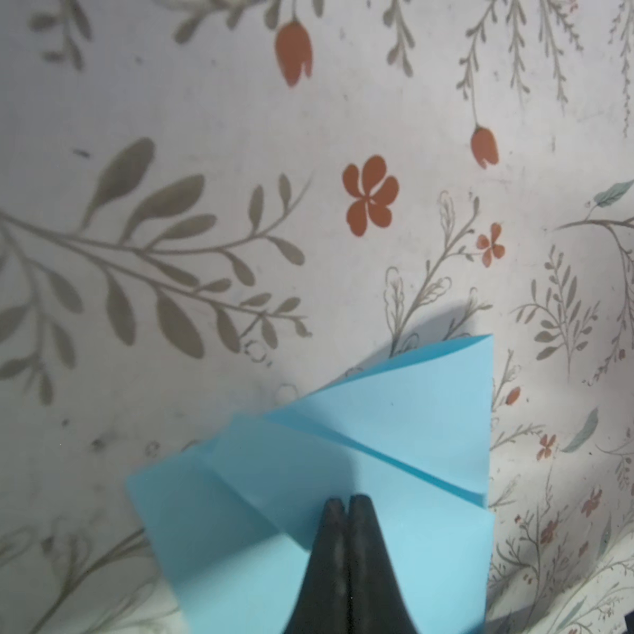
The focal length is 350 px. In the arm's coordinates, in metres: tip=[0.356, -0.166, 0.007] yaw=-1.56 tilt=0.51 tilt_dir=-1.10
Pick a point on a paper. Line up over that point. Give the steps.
Paper: at (389, 437)
Spot straight below the gripper: (334, 497)
Error right in the picture ≈ 0.017 m
Error up in the picture ≈ 0.014 m
Picture right, in the arm's axes = (cos(yaw), sin(yaw)) = (cos(-1.56), sin(-1.56)) = (0.011, -1.000)
Picture up, in the arm's axes = (-sin(yaw), cos(yaw)) = (1.000, 0.011)
Move = error right × picture right + error up × picture up = 0.017 × (0.011, -1.000) + 0.014 × (1.000, 0.011) = (0.014, -0.017) m
Goal = tip + move = (0.356, -0.166) + (0.014, -0.017) = (0.370, -0.183) m
Length of the move = √(0.014² + (-0.017)²) = 0.022 m
Lined up to begin with (within 0.02 m)? 0.022 ≥ 0.02, so no
